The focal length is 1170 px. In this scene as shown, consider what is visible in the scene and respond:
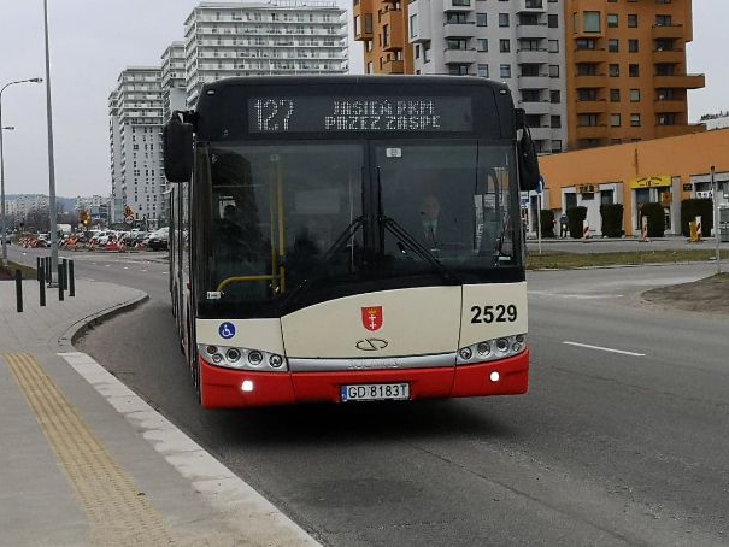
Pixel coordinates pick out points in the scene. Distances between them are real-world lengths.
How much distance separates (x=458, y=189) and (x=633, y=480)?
2.48 m

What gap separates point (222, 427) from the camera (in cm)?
931

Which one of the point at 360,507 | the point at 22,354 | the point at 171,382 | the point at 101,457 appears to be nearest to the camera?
the point at 360,507

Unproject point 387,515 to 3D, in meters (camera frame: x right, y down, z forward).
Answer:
(0.12, 1.29, 6.25)

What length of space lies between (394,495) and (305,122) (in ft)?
9.69

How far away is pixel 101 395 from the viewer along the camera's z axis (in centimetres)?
1095

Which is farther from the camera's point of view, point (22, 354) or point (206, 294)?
point (22, 354)

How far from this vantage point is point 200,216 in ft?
27.1

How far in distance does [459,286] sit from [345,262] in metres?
0.83

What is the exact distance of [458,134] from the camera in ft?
27.9

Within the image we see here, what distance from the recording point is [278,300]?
26.8ft

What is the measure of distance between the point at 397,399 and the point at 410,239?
1135 millimetres

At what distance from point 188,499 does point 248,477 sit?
87cm

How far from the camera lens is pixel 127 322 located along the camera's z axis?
69.6 ft

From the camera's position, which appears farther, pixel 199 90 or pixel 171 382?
pixel 171 382

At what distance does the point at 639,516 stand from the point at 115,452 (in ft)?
12.0

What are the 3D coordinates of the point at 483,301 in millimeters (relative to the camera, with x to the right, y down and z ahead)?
(851, 202, 8339)

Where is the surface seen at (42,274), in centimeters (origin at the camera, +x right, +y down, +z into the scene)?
(-712, 1, 2576)

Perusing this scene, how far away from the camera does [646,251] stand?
4491cm

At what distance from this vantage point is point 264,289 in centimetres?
820

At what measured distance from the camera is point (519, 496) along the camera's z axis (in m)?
6.61

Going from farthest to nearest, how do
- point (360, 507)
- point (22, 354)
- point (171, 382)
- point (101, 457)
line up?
1. point (22, 354)
2. point (171, 382)
3. point (101, 457)
4. point (360, 507)

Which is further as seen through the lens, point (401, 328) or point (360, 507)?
point (401, 328)
